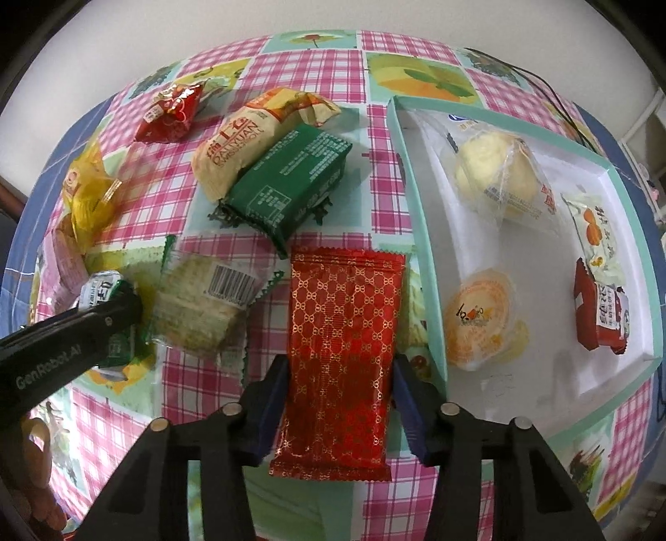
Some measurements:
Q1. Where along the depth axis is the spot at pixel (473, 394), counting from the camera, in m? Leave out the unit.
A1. 0.120

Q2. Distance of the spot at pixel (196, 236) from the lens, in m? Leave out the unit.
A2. 0.147

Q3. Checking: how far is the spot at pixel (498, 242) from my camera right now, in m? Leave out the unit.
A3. 0.140

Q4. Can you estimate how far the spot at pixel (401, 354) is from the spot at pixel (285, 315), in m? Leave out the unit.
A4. 0.064

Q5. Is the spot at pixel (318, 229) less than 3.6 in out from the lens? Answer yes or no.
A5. No.

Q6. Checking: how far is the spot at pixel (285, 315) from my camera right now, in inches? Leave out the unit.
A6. 5.3

